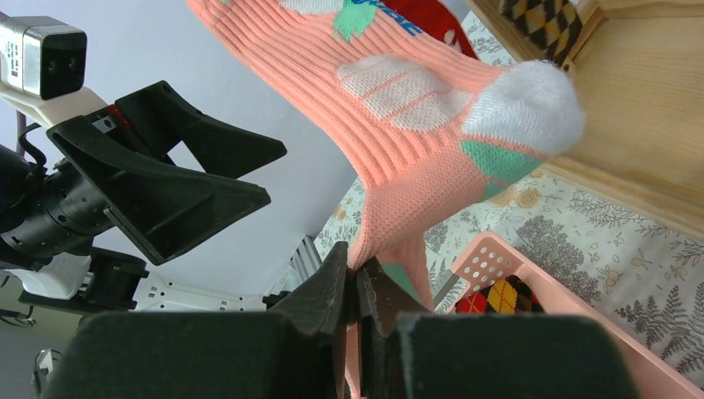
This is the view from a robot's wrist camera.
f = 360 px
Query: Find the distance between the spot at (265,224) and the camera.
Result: The spot at (265,224) sits about 885 millimetres away.
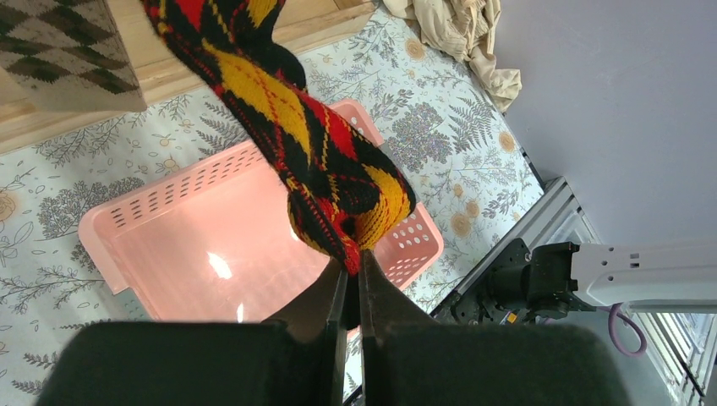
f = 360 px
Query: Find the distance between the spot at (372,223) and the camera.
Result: The spot at (372,223) sits about 133 millimetres away.
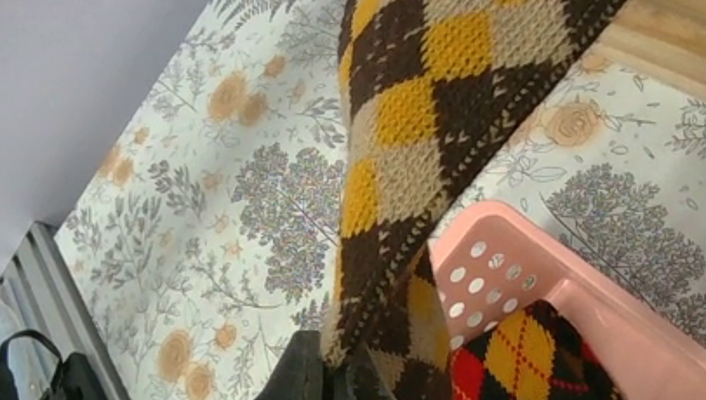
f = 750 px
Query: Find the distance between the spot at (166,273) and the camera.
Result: The spot at (166,273) sits about 605 millimetres away.
